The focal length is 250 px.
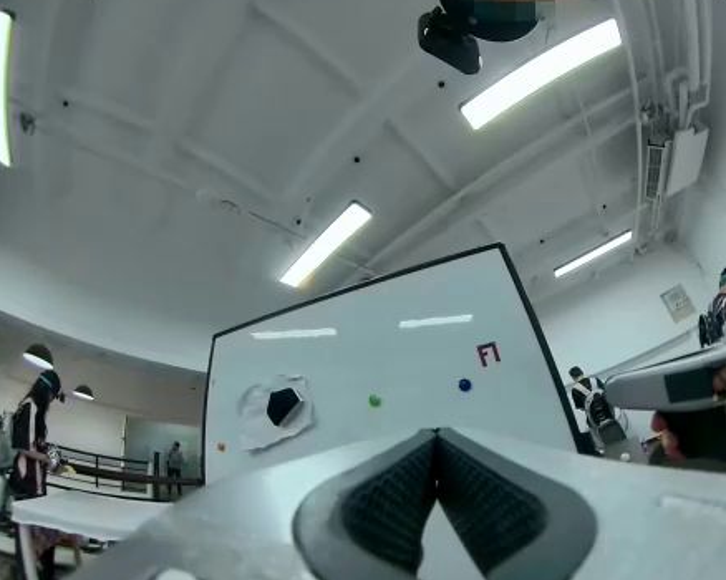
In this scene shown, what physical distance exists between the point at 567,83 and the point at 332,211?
9.493ft

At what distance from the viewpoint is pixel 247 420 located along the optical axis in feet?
2.50

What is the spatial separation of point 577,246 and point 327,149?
3.88 meters

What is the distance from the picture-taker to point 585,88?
1.40m

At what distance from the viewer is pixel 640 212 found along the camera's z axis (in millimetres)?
2083

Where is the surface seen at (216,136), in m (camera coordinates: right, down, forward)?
(-1.538, -1.512, 2.265)

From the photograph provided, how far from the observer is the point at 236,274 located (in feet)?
12.10

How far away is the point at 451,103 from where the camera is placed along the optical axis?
1925mm

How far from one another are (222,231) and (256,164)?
960 mm

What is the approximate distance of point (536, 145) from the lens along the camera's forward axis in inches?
75.58

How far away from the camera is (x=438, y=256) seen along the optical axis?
3.40 meters

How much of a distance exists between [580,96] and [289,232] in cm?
314.1

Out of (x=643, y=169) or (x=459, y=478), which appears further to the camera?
(x=643, y=169)

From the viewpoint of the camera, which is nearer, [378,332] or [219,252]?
[378,332]

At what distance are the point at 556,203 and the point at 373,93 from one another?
2554 mm

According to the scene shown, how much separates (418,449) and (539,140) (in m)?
2.91

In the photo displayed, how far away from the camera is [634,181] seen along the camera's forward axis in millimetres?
1981

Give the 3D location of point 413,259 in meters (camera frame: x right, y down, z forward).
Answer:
(0.699, -0.438, 3.463)

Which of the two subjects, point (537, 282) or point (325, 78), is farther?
point (537, 282)

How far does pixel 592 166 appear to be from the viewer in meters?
2.01

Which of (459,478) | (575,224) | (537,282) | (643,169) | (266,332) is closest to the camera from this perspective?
(459,478)

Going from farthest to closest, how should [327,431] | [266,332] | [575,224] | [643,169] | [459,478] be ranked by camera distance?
[575,224] → [643,169] → [266,332] → [327,431] → [459,478]

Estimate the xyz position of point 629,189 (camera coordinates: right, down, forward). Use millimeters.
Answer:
(3550, -1495, 2100)
